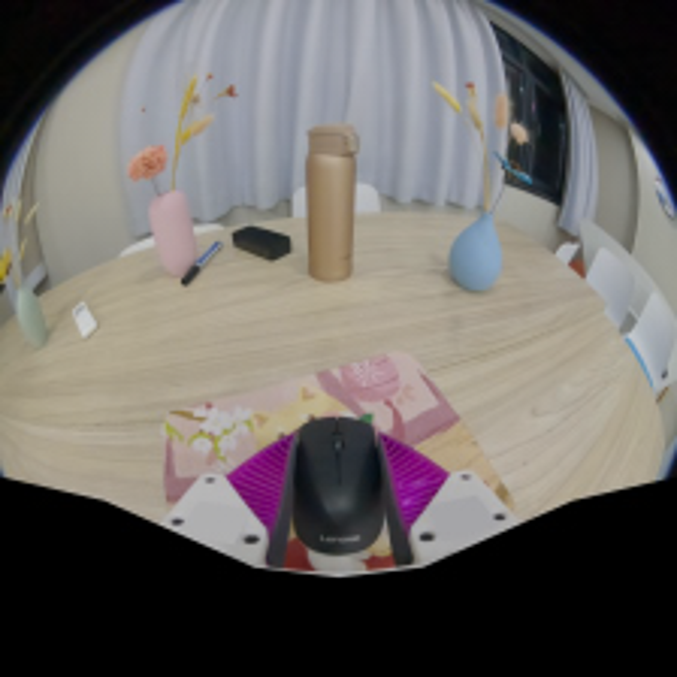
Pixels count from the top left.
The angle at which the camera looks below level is 44°.
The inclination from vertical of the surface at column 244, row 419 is 89°.
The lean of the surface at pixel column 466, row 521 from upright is 51°.
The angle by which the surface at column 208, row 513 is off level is 40°.
